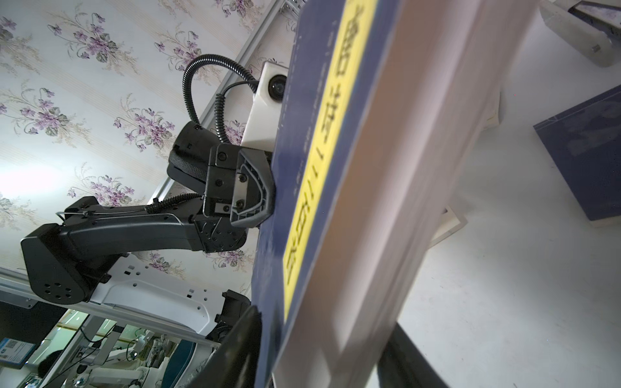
Give me the depth of the labelled cover at (322,150). Report lengths in cm. A rough figure will do.
Answer:
7 cm.
nearer the camera? the spot at pixel (111,54) or the spot at pixel (497,234)
Answer:
The spot at pixel (497,234).
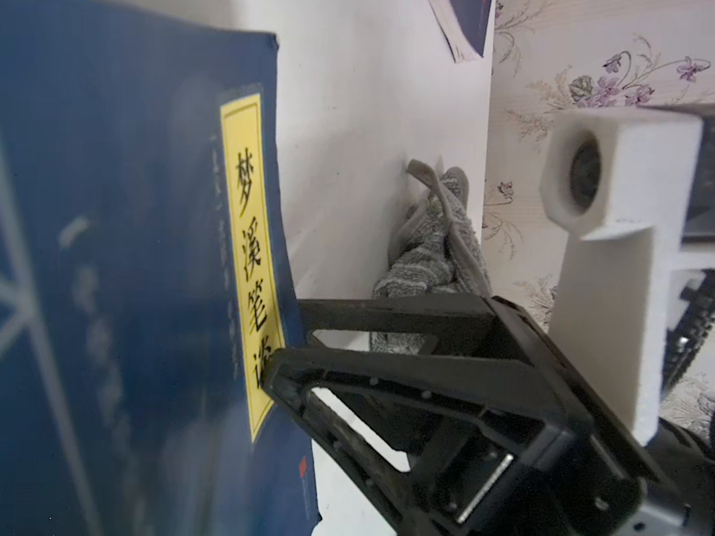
Give me the depth of the grey striped cloth at (436,251). Report lengths in cm. A rough figure will do.
Answer:
27 cm.
nearer the camera? the spot at pixel (389,27) or the spot at pixel (623,396)
Answer:
The spot at pixel (623,396).
